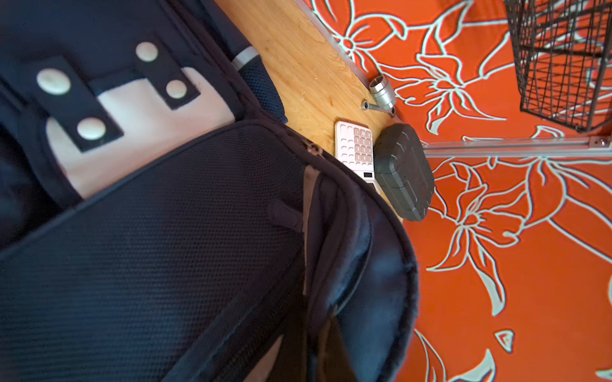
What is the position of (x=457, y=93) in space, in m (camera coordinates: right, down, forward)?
(0.327, -0.190, 0.479)

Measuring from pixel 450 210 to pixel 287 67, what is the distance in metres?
0.603

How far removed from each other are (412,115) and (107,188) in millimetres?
654

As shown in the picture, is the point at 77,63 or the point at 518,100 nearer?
the point at 77,63

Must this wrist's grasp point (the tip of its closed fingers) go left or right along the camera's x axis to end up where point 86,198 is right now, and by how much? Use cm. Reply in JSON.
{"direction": "left", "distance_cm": 12.1}

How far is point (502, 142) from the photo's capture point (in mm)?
582

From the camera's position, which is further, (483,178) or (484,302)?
(483,178)

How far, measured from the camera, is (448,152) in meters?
0.686

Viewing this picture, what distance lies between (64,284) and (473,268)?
74.0 centimetres

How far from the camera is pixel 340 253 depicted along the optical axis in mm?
88

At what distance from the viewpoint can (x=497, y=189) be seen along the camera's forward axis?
58.3 cm

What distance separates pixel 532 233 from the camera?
0.510 m

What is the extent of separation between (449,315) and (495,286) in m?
0.135

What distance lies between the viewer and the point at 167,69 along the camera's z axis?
0.513 feet

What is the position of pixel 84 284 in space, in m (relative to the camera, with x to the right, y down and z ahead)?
(-0.110, 0.046, 0.104)

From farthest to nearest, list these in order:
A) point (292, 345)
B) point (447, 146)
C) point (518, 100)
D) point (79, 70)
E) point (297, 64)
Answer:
point (447, 146) > point (518, 100) > point (297, 64) > point (79, 70) > point (292, 345)

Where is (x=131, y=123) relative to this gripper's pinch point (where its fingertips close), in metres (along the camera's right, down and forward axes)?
(-0.113, -0.087, 0.041)

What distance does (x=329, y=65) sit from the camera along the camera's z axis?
41.3 centimetres

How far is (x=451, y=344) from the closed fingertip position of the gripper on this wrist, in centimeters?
68.0

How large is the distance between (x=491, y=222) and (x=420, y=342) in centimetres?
36.4

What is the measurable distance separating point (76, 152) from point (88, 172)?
12 mm

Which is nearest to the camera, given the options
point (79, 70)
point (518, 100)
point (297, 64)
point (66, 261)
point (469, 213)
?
point (66, 261)

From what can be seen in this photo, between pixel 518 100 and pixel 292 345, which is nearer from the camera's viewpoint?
pixel 292 345

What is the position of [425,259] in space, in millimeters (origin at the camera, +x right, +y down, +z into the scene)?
(350, 216, 657)

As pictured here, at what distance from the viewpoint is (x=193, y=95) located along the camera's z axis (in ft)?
0.538

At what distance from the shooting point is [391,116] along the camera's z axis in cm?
56.7

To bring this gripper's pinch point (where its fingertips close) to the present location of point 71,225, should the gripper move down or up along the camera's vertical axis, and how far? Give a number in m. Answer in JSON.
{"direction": "up", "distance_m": 0.031}
